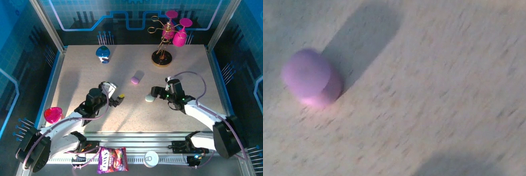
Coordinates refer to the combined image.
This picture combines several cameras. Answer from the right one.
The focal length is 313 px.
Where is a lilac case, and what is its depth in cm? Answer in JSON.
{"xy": [312, 77], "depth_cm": 26.2}
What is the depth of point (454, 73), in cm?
25.2
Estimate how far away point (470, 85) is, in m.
0.243
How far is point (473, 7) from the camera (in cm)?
27.4
